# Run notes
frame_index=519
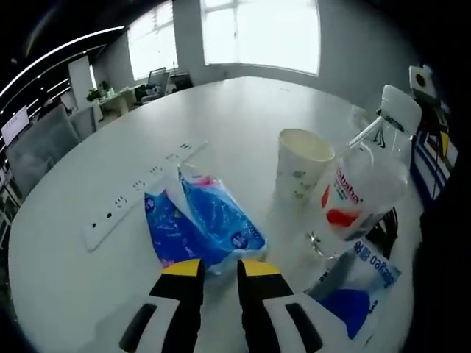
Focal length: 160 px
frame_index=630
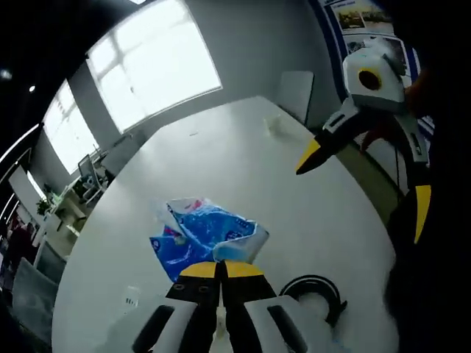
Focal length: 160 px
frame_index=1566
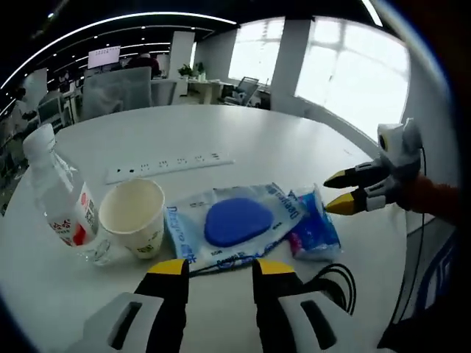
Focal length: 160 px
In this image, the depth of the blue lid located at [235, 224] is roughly 22 cm.
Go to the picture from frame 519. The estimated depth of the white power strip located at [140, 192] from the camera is 23 cm.
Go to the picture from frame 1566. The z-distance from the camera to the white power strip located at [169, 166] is 31 cm.
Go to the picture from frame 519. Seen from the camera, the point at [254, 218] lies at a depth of 19 cm.
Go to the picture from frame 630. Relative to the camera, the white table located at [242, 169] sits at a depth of 50 cm.
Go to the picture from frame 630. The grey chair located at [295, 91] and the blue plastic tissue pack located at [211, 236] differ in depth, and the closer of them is the blue plastic tissue pack.
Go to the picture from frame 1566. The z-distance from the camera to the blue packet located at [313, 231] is 22 cm.
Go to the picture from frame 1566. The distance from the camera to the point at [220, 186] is 29 cm.
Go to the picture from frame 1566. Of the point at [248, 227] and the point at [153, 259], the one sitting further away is the point at [248, 227].
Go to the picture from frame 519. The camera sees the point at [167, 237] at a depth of 15 cm.
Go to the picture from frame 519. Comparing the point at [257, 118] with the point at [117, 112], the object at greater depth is the point at [117, 112].
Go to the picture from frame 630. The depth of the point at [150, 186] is 63 cm.
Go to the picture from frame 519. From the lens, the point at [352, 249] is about 13 cm away.
